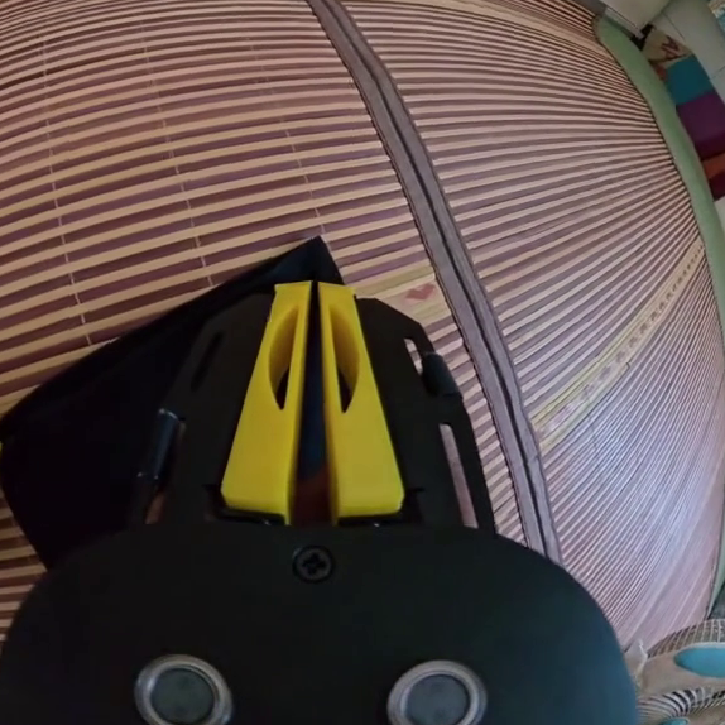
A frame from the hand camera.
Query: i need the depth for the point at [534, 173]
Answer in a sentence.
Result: The camera sees the point at [534, 173] at a depth of 31.8 centimeters.
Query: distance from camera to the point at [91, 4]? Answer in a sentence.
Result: Seen from the camera, the point at [91, 4] lies at a depth of 13.5 centimeters.
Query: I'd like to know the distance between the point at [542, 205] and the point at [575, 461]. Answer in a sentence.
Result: The segment joining the point at [542, 205] and the point at [575, 461] has a length of 26.1 centimeters.
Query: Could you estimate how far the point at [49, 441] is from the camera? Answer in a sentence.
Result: In camera coordinates, the point at [49, 441] has a depth of 15.1 centimeters.
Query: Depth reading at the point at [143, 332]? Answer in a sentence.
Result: The distance from the camera to the point at [143, 332] comes out to 17.8 centimeters.
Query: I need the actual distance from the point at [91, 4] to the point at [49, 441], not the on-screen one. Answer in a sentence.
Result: The 3D distance between the point at [91, 4] and the point at [49, 441] comes to 35.8 centimeters.
